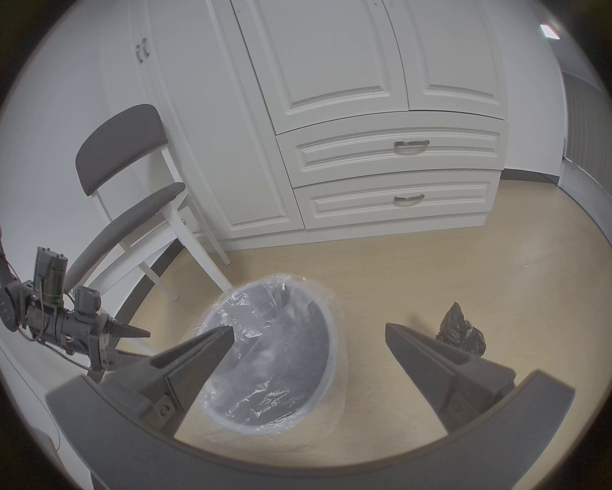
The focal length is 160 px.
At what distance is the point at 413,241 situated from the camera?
1.874ft

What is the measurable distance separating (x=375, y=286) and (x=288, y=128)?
0.55 metres

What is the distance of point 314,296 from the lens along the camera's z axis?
23.6 cm

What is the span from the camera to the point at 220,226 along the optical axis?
0.73 meters

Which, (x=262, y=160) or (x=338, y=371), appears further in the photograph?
(x=262, y=160)

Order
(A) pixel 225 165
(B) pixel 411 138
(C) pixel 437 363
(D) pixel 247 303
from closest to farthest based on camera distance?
(C) pixel 437 363 → (D) pixel 247 303 → (B) pixel 411 138 → (A) pixel 225 165

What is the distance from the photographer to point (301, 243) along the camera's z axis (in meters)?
0.74

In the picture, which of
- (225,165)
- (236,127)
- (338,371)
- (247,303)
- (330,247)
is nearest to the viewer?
(338,371)

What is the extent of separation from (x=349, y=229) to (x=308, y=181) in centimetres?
25.4

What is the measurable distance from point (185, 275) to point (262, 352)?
831 millimetres

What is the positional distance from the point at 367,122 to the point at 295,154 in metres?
0.23

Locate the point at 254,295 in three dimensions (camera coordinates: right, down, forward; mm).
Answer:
(-92, 89, 285)

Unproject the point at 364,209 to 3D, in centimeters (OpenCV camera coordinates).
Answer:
(21.2, -13.3, 57.0)

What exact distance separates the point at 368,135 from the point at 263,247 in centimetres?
64.1

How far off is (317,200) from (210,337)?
557mm

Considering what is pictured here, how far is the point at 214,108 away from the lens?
1.290 ft

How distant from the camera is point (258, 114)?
1.325 feet

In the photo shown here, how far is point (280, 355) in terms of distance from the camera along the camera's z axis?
0.21 metres

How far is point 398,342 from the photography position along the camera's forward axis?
7.5 centimetres

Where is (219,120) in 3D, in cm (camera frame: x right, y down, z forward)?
(-28.4, -41.0, 42.1)

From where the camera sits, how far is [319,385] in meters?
0.14

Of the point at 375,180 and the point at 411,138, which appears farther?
the point at 375,180

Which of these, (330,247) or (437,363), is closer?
(437,363)
